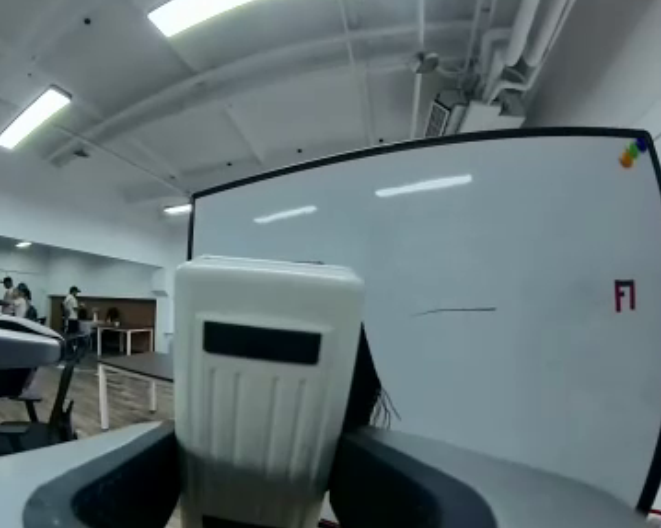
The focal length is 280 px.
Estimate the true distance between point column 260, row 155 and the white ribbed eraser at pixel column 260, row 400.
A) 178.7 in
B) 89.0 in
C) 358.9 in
A
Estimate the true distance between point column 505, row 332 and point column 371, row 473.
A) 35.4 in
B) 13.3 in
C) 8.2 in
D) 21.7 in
D
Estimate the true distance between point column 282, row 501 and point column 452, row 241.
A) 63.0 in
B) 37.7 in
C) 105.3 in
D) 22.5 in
D
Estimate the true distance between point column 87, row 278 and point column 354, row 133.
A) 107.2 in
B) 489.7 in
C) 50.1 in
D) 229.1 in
D
